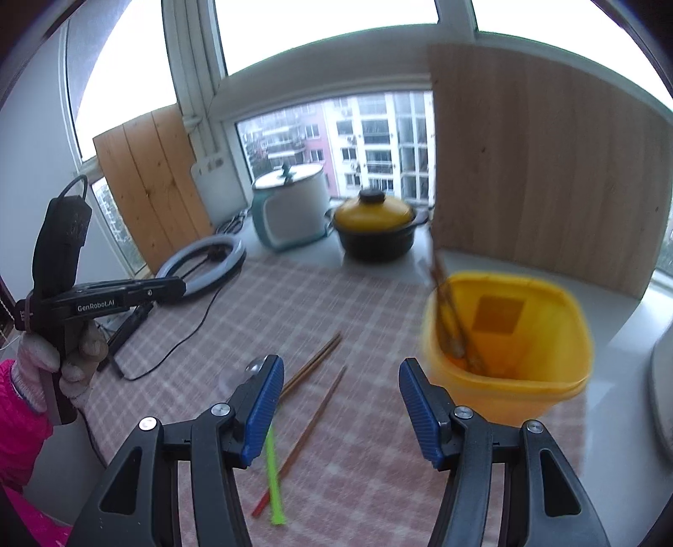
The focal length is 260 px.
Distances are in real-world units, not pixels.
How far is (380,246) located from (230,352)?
30.6 cm

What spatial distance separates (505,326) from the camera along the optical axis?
9.00 inches

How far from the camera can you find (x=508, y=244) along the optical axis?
414mm

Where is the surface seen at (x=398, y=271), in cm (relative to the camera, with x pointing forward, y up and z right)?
(45.6, 3.8, 10.9)

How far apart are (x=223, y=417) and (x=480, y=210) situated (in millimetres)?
494

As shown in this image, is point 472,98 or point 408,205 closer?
point 472,98

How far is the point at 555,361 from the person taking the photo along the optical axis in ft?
0.566

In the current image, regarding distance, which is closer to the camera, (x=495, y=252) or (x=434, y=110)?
(x=434, y=110)

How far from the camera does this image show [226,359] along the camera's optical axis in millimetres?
361

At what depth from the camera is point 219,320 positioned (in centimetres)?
43.0

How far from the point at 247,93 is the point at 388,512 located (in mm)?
861

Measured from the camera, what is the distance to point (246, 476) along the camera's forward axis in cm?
22.5

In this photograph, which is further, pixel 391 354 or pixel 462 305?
pixel 391 354

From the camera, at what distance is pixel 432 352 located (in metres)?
0.163

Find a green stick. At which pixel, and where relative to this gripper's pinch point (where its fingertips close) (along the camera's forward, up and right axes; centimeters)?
[274,476], offset (9.2, -16.2, -7.0)

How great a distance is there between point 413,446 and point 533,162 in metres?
0.469

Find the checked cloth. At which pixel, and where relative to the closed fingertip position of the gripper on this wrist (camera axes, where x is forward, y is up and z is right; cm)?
[358,303], offset (27.9, 1.9, 3.1)

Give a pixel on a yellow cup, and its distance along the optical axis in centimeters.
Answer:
[505,349], 24.4 centimeters

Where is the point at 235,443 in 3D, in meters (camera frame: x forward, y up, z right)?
(0.065, -0.046, -0.031)

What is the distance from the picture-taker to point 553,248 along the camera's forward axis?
1.191ft
